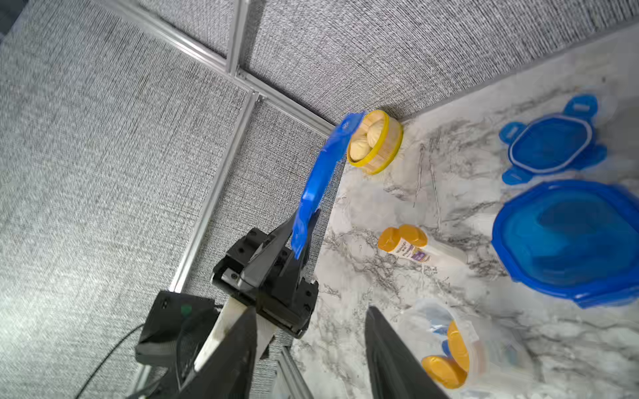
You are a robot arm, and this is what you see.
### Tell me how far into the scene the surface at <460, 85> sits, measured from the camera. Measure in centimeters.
49 cm, roughly.

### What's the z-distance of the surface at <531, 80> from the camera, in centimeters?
It's about 37 cm away.

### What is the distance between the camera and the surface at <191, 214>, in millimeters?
Around 674 mm.

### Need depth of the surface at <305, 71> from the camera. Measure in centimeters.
Around 66 cm.

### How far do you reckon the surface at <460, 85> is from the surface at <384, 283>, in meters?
I get 0.44 m.

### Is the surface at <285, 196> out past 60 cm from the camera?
Yes

